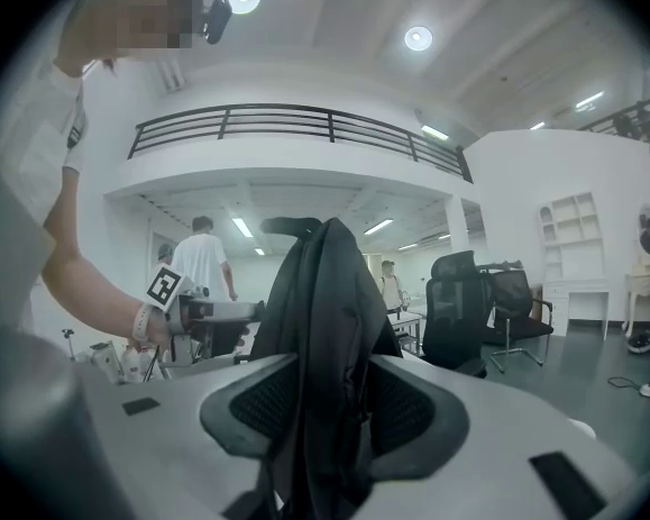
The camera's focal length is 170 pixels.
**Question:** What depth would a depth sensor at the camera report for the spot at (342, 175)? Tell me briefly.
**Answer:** The depth at the spot at (342, 175) is 1.99m.

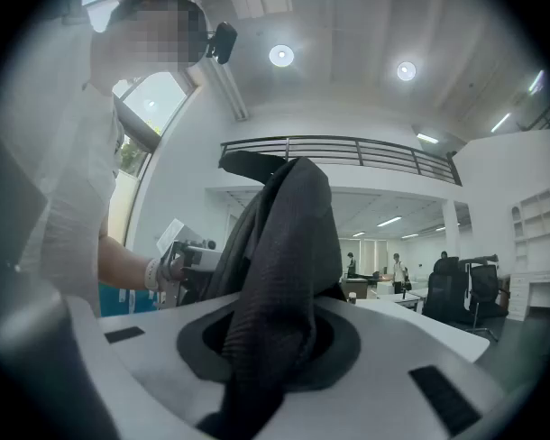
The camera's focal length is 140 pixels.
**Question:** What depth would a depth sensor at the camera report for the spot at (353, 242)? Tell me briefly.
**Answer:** The depth at the spot at (353, 242) is 5.93m.

